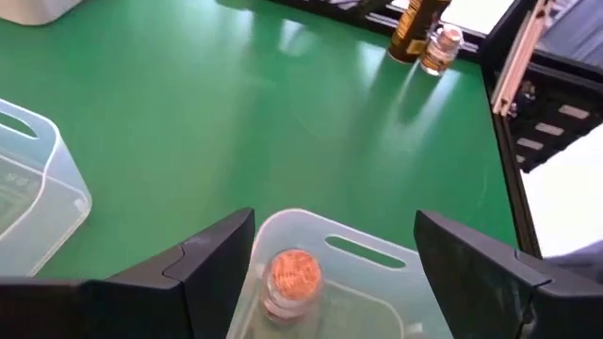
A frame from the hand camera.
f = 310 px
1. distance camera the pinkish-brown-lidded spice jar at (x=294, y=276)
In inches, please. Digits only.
7.2
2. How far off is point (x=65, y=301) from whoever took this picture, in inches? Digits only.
1.4
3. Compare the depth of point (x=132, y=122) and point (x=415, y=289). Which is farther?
point (x=132, y=122)
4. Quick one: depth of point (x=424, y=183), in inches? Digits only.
12.9
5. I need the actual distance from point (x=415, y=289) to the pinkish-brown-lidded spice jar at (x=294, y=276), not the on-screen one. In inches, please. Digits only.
3.6
